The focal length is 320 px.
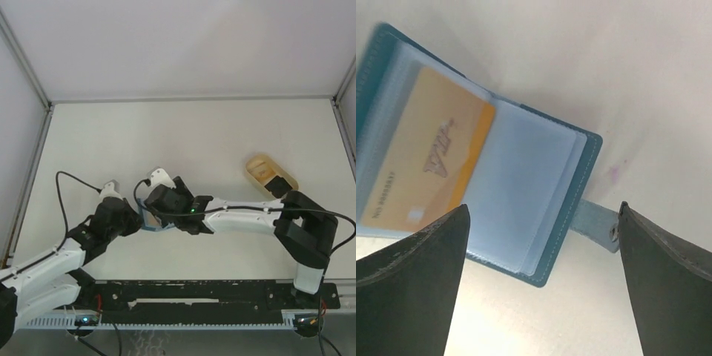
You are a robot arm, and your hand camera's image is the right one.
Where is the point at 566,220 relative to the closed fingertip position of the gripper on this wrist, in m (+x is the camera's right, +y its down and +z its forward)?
(0.017, 0.010, 0.058)

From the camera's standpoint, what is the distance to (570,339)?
0.222 m

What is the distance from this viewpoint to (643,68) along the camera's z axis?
221 mm

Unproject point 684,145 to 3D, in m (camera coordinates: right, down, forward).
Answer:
(0.110, -0.024, 0.228)

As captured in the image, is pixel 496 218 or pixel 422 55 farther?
pixel 496 218

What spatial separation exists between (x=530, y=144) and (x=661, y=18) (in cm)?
13.0

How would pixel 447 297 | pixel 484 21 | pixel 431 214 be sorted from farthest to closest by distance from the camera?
pixel 484 21
pixel 431 214
pixel 447 297

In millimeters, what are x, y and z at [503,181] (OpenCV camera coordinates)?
(-19, 3, 205)

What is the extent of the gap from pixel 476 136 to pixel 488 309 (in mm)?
114

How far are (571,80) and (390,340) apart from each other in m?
0.182

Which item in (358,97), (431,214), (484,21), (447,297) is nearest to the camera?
(447,297)

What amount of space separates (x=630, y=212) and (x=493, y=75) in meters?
0.128

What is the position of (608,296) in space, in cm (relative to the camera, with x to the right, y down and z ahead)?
(5.3, 8.4, 22.4)

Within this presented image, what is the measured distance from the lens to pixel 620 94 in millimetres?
219

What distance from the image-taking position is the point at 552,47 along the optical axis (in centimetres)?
21.1

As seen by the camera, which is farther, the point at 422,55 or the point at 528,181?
the point at 528,181

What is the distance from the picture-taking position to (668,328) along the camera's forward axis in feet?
0.288

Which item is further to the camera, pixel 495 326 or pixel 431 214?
pixel 495 326

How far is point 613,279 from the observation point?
224mm

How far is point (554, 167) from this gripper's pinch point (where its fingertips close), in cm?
6.4

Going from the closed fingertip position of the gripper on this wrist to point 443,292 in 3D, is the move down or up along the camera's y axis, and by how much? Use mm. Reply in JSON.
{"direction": "down", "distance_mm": 23}

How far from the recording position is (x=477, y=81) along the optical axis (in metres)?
0.204

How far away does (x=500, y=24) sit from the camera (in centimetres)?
20.5

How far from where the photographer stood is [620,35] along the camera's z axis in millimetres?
217

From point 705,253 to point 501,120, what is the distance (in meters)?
0.147

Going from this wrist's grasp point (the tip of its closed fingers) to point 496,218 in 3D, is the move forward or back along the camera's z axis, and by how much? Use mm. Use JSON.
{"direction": "forward", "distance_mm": 56}
